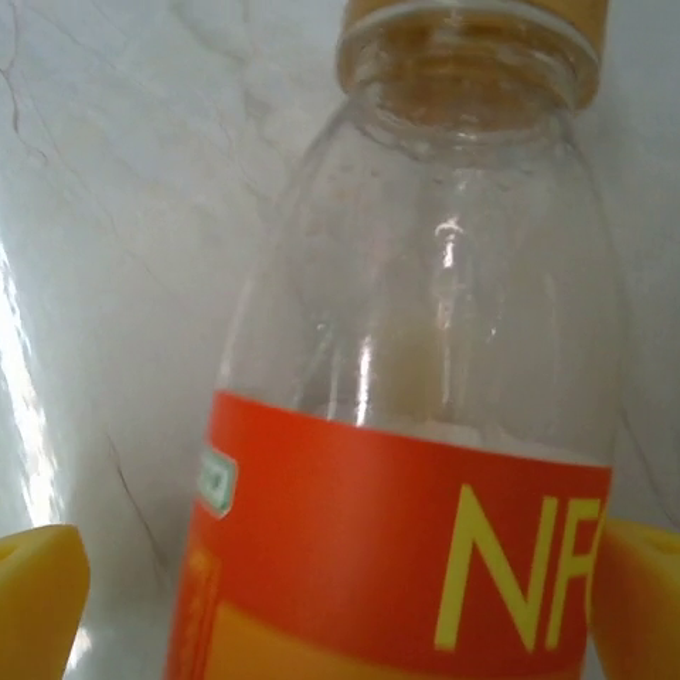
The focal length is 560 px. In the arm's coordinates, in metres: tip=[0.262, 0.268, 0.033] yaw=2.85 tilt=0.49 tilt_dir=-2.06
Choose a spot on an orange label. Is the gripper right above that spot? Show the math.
Orange label: at (356, 553)
Going straight down, the gripper lands at: (328, 551)
Error right in the picture ~ 0.000 m
Error up in the picture ~ 0.011 m
Picture right, in the arm's axes = (cos(yaw), sin(yaw)) = (cos(2.85), sin(2.85)) = (-0.958, 0.287)
Picture up, in the arm's axes = (-sin(yaw), cos(yaw)) = (-0.287, -0.958)
Move = error right * picture right + error up * picture up = 0.000 * (-0.958, 0.287) + 0.011 * (-0.287, -0.958) = (-0.003, -0.011) m
Goal = tip + move = (0.262, 0.268) + (-0.003, -0.011) = (0.259, 0.257) m
Distance to move = sqrt((-0.003)**2 + (-0.011)**2) = 0.011 m
Lined up (within 0.02 m)? 0.011 < 0.02, so yes
